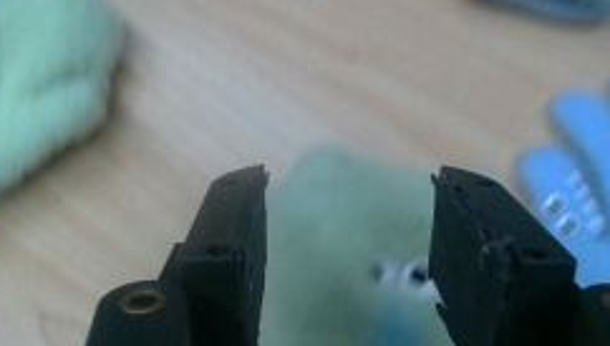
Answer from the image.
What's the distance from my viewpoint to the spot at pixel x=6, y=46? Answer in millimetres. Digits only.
165
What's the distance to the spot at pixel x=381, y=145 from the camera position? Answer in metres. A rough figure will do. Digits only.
0.18
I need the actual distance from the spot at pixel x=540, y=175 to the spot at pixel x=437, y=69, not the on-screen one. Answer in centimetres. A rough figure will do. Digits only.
5
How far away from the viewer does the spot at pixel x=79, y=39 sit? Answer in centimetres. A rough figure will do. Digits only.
17
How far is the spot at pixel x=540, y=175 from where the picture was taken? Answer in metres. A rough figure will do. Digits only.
0.17
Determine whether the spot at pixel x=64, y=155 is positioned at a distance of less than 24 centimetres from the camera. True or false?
True.
